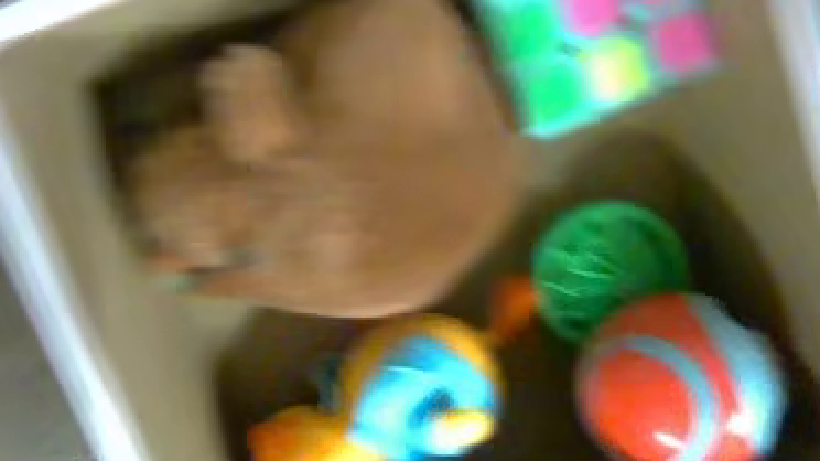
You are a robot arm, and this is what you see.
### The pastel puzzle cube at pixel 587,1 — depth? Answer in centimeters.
19.6

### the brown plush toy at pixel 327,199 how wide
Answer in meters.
0.106

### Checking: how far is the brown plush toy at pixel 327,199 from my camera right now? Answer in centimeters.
17.6

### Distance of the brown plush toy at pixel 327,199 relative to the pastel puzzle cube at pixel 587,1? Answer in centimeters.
9.2

